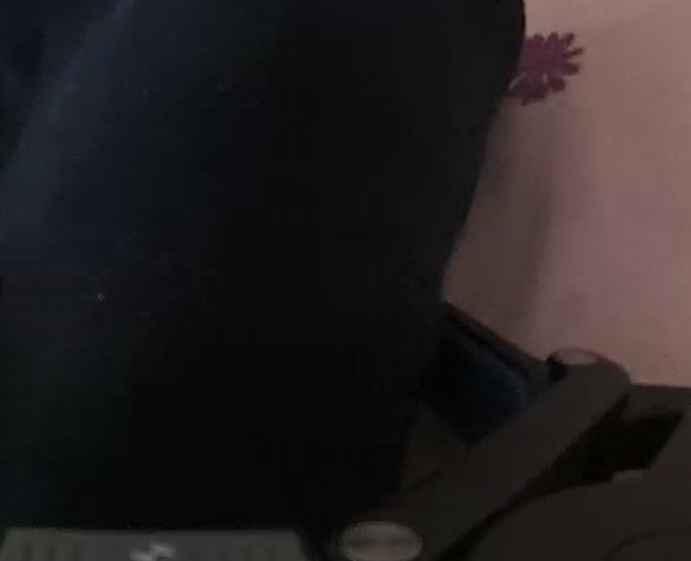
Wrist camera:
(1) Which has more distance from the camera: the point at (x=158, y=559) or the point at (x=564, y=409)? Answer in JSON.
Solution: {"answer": "point at (x=564, y=409)"}
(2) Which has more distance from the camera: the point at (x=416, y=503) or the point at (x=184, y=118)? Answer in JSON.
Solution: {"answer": "point at (x=184, y=118)"}
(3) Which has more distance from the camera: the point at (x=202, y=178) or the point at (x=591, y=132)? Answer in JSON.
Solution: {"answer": "point at (x=591, y=132)"}
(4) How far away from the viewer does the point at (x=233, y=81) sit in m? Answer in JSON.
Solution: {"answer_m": 0.104}
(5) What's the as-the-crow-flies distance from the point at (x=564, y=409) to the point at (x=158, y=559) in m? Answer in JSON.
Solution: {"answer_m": 0.050}
